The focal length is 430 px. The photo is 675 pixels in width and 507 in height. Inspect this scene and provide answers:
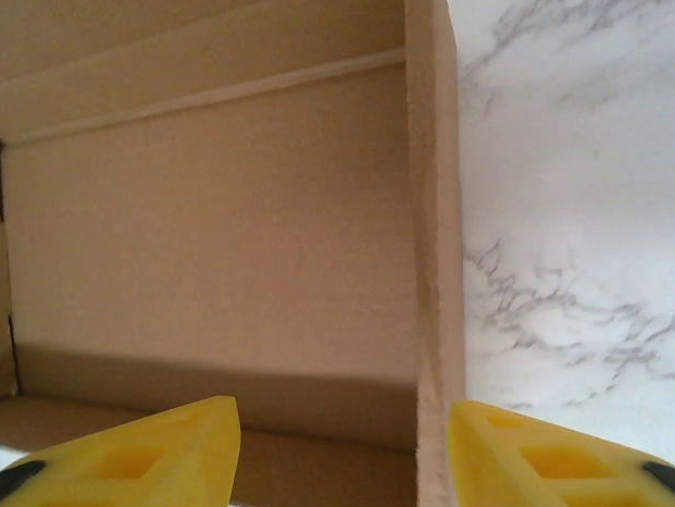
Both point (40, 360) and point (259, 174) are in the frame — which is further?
point (40, 360)

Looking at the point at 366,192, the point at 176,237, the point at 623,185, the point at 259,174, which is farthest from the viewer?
the point at 176,237

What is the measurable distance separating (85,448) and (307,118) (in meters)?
0.148

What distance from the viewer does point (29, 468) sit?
0.206 feet

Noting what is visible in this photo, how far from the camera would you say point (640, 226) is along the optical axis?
0.452 ft

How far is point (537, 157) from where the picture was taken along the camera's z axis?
14.9 centimetres

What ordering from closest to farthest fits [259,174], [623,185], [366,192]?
[623,185]
[366,192]
[259,174]

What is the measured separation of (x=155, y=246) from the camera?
0.726ft

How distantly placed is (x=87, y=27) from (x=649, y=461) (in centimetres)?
20.9

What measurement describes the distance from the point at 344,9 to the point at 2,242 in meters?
0.258

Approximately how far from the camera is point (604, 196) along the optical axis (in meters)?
0.141

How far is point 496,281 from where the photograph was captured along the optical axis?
0.156 metres

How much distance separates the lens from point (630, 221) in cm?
13.9

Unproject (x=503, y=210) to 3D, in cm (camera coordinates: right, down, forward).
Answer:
(6.0, -1.6, 15.4)

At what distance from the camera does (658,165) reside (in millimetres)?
135

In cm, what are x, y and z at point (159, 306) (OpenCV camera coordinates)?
(-9.3, 2.7, 22.3)

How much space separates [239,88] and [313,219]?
7.0 centimetres

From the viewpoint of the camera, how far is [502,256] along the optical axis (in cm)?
15.5

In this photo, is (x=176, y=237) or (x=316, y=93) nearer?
(x=316, y=93)

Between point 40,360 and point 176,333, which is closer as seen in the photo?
point 176,333

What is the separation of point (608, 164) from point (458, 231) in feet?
0.177

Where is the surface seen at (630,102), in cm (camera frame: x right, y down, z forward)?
(9.6, -4.9, 13.7)

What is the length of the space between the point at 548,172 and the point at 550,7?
5.6cm
